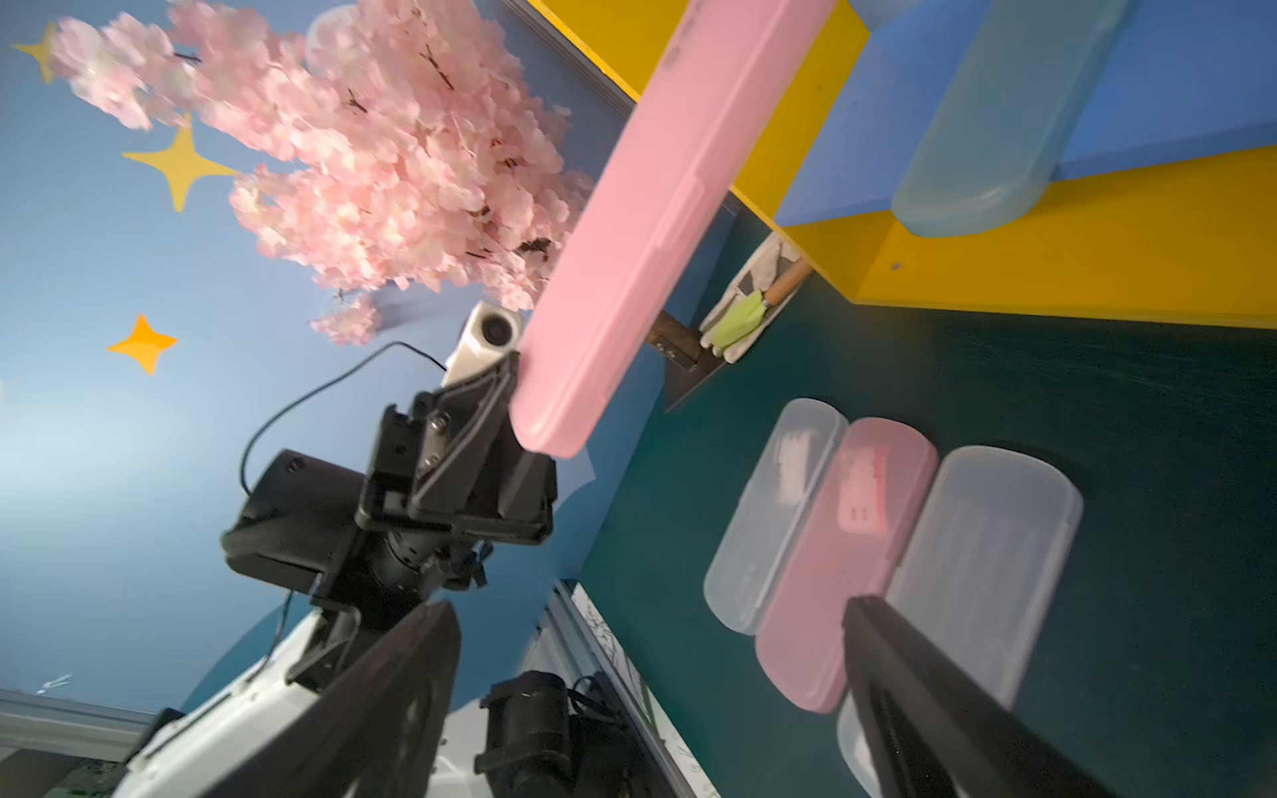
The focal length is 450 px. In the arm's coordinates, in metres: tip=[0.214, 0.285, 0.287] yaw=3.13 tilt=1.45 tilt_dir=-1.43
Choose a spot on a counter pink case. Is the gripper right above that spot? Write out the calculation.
Counter pink case: at (866, 505)
Where the gripper would land: below the image
Offset right in the image ≈ -0.043 m
Offset up in the image ≈ 0.181 m
Image right, in the arm's axes = (cos(yaw), sin(yaw)) = (cos(3.13), sin(3.13)) = (-1.000, 0.012)
Image up, in the arm's axes = (-sin(yaw), cos(yaw)) = (-0.012, -1.000)
Move = offset right · image right + offset up · image up = -0.043 · (-1.000, 0.012) + 0.181 · (-0.012, -1.000) = (0.041, -0.182) m
Goal = tip + move = (0.214, 0.285) + (0.041, -0.182) = (0.255, 0.103) m
Distance to move = √(0.041² + (-0.182)²) = 0.187 m
Lined up (within 0.02 m)? 0.187 ≥ 0.02, so no
